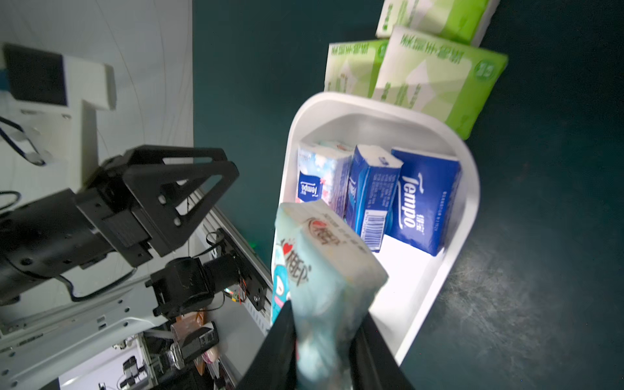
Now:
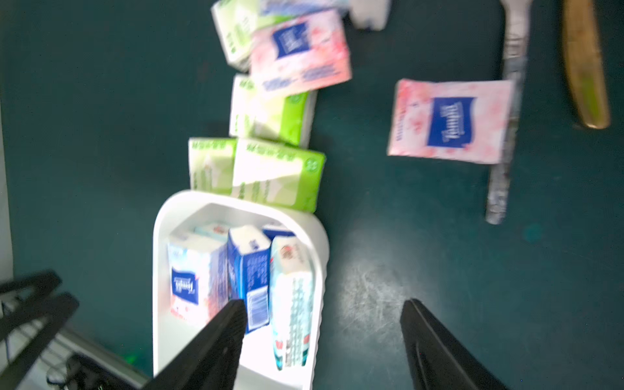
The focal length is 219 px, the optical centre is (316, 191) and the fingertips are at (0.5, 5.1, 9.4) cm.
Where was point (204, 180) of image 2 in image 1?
[338, 90]
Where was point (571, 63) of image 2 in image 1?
out of view
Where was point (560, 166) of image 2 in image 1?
out of view
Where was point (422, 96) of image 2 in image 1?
out of view
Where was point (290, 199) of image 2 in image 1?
[442, 112]
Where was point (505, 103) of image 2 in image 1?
out of view
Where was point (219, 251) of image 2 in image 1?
[344, 161]
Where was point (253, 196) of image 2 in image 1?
[396, 102]
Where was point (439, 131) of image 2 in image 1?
out of view
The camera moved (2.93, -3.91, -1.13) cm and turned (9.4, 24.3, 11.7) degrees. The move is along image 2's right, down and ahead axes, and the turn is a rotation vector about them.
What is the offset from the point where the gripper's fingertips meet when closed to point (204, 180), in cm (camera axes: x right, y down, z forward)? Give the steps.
Match in image 1: (338, 90)
Lens distortion: small, but non-square pixels can throw off triangulation
Depth ≈ 22.4 cm
Right of the camera = (x - centre x) * depth / focal length = (204 - 316) * 22.4 / 219 = -11.5 cm
Down from the camera = (y - centre y) * depth / focal length = (180 - 191) * 22.4 / 219 = -1.1 cm
From the fingertips = (right, down, depth) - fingertips = (-11.5, -1.1, 22.4) - (0.5, 5.1, 9.4) = (-12.0, -6.2, 13.0) cm
Between the fingers? no
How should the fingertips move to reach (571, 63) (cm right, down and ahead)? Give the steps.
Match in image 1: out of view, so can't triangulate
Depth ≈ 15.4 cm
Right of the camera ≈ 18.1 cm
Down from the camera ≈ -8.4 cm
From the fingertips = (right, down, depth) - fingertips = (18.1, -8.4, 15.4) - (0.5, 5.1, 9.4) = (17.6, -13.5, 6.0) cm
Between the fingers? no
